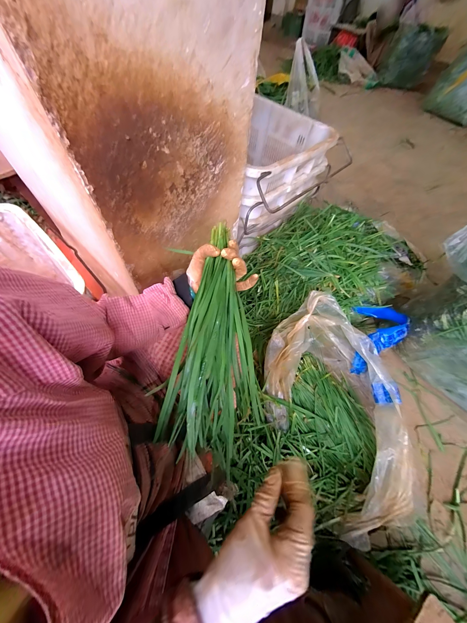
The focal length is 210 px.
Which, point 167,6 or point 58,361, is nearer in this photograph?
point 58,361

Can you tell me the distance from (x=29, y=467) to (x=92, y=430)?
0.195 feet

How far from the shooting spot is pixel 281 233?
2.637 ft

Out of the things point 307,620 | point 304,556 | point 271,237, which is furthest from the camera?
point 271,237

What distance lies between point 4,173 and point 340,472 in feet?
4.433

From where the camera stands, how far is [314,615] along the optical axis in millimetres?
458

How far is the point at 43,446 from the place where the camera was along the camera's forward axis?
0.590ft

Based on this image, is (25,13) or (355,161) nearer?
(25,13)

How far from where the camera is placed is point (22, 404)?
16.9cm

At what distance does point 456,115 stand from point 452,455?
2579mm

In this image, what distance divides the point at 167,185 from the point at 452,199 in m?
1.819

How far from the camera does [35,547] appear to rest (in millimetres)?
148

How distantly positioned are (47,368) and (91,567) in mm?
164

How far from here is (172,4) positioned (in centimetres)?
25.2

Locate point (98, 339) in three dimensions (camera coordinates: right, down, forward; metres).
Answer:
(-0.168, 0.035, 0.266)

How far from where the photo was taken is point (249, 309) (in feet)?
2.845

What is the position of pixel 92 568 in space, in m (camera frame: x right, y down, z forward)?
(-0.113, 0.206, 0.172)

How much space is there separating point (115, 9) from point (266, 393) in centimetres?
77.2

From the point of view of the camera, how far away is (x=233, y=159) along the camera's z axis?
48.4 centimetres

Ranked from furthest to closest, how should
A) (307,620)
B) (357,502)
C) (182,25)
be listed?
(357,502), (307,620), (182,25)

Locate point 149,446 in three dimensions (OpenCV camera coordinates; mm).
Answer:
(-134, 215, 341)

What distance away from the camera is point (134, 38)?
24.3 centimetres

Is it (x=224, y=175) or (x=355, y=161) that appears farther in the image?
(x=355, y=161)
